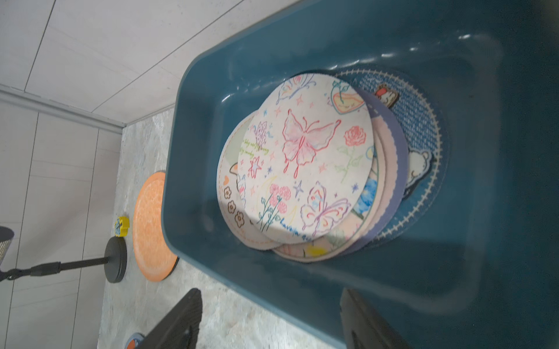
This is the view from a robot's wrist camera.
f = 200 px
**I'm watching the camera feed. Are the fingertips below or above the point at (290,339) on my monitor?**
above

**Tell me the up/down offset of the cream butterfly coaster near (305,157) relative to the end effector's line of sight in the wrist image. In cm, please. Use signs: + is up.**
+1.1

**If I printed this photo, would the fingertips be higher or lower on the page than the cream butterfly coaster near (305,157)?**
lower

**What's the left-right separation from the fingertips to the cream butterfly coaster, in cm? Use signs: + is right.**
+3.6

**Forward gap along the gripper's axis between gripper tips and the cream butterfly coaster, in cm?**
15.0

